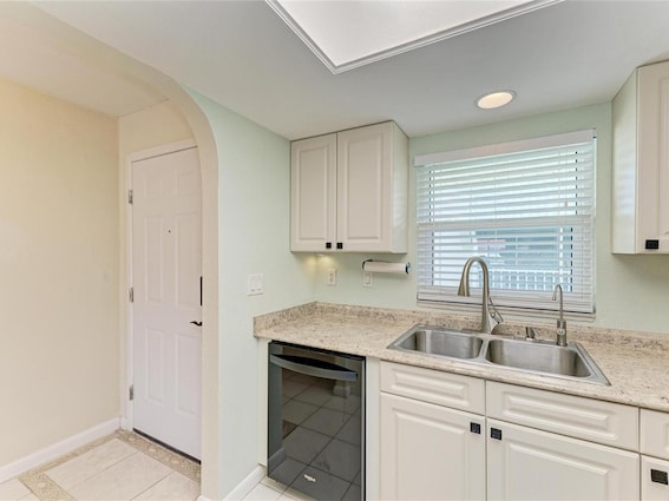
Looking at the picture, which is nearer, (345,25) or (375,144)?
(345,25)

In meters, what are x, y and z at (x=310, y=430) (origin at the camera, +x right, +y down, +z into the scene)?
(-0.12, 1.00, 1.69)

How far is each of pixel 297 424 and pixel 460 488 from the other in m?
0.88

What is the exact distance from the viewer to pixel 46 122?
2.08 m

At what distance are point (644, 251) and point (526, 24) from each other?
109cm

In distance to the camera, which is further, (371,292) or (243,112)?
(371,292)

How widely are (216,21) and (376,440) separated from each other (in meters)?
1.92

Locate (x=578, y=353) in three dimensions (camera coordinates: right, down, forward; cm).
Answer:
(123, 52, 147)

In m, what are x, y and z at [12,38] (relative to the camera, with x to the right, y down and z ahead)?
(-1.50, -1.00, 1.52)

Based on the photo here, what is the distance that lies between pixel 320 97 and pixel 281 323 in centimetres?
141

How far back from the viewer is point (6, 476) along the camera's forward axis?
1905 millimetres

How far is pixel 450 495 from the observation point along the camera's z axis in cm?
134

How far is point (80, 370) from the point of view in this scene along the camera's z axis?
2252mm

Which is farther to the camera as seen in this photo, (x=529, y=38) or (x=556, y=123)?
(x=556, y=123)

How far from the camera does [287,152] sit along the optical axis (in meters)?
2.21

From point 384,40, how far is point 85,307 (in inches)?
100

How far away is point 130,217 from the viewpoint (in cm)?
241

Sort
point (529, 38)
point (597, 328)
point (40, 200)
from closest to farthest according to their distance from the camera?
point (529, 38), point (597, 328), point (40, 200)

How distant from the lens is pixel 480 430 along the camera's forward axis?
128cm

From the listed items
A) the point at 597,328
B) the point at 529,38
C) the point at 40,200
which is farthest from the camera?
the point at 40,200

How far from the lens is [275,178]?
2.09 m

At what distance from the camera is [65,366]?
2.18 metres

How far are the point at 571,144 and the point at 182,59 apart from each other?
2.01 metres
